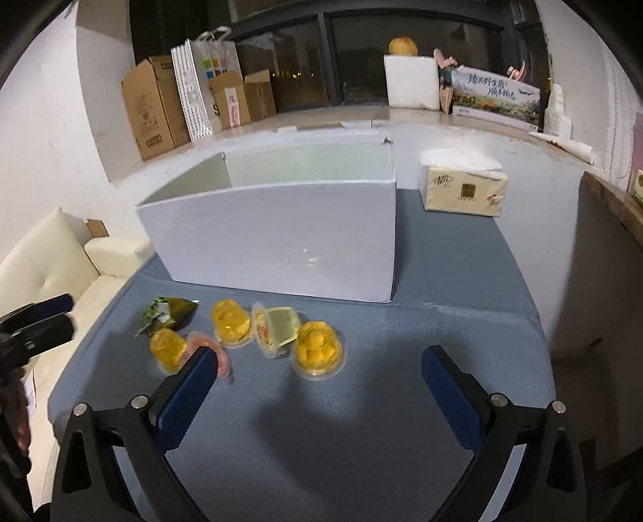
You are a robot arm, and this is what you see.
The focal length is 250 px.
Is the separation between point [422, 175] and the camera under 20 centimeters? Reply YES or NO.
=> NO.
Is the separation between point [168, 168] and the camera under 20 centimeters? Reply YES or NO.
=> NO.
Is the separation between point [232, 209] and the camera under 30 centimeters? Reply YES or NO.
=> YES.
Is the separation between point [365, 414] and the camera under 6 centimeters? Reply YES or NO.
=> NO.
